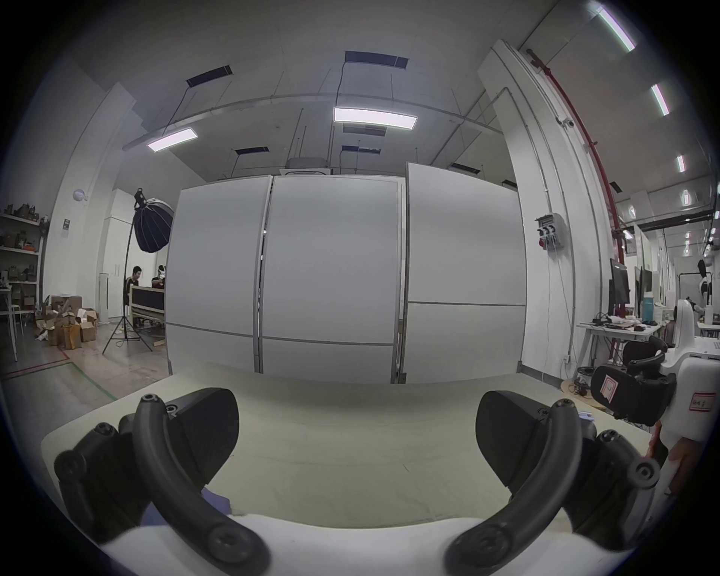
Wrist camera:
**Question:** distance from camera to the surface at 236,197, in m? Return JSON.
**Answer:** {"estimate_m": 1.40}

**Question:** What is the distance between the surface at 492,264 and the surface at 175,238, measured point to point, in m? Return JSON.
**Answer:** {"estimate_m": 2.70}

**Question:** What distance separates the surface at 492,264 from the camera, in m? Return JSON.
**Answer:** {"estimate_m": 1.52}

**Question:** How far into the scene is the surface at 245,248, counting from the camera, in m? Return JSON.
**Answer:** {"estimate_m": 1.40}

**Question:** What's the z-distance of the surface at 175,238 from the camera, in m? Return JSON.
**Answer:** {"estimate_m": 1.35}

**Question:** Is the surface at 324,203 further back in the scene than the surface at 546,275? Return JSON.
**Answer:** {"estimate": false}

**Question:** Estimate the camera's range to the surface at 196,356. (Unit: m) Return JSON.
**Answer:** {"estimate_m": 1.34}

